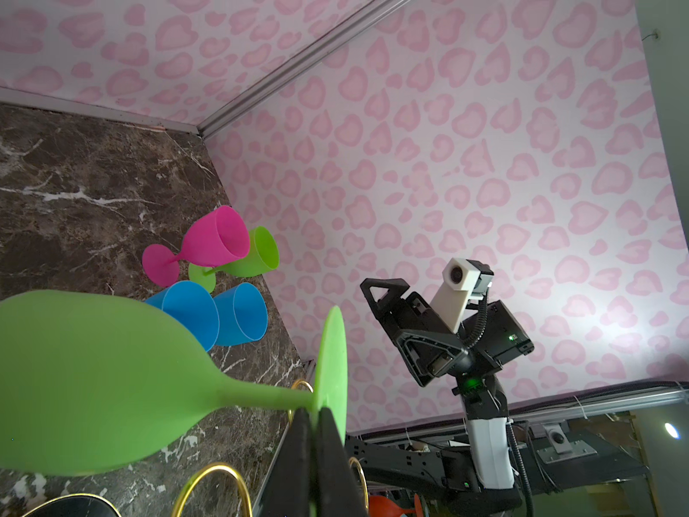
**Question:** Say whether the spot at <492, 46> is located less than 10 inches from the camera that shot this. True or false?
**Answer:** False.

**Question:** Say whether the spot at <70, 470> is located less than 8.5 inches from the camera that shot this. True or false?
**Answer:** True.

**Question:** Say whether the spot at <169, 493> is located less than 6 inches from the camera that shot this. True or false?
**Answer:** False.

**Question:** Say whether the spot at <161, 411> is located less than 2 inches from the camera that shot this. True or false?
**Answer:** False.

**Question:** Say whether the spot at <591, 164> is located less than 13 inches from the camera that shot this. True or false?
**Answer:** False.

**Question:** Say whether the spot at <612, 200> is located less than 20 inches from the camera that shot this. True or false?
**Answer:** False.

